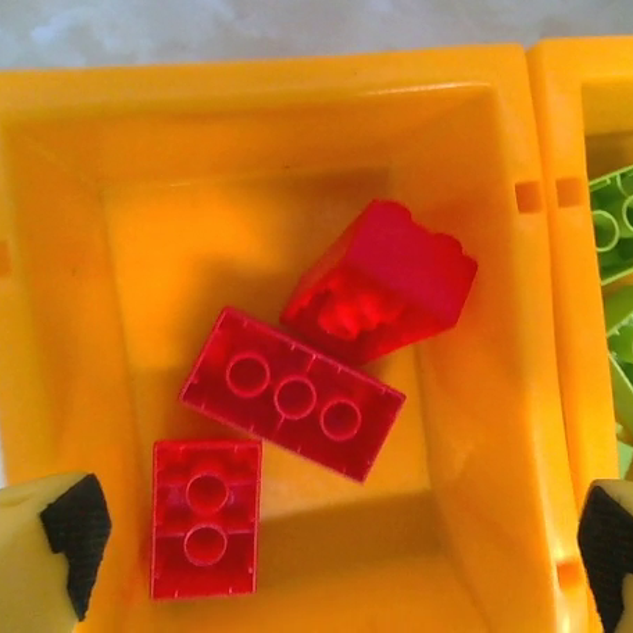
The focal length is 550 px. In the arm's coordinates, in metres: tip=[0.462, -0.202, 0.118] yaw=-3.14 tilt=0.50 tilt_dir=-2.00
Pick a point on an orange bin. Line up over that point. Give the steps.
Orange bin: pixel (250, 71)
Spot straight below the gripper: (283, 414)
Error right in the picture ≈ -0.015 m
Error up in the picture ≈ 0.082 m
Picture right, in the arm's axes = (cos(yaw), sin(yaw)) = (cos(-3.14), sin(-3.14)) = (-1.000, -0.002)
Picture up, in the arm's axes = (-sin(yaw), cos(yaw)) = (0.002, -1.000)
Move = error right × picture right + error up × picture up = -0.015 × (-1.000, -0.002) + 0.082 × (0.002, -1.000) = (0.015, -0.082) m
Target = tip + move = (0.462, -0.202) + (0.015, -0.082) = (0.477, -0.284) m
Length of the move = √(0.015² + (-0.082)²) = 0.083 m
Lined up before the move (within 0.02 m)? 0.083 ≥ 0.02, so no
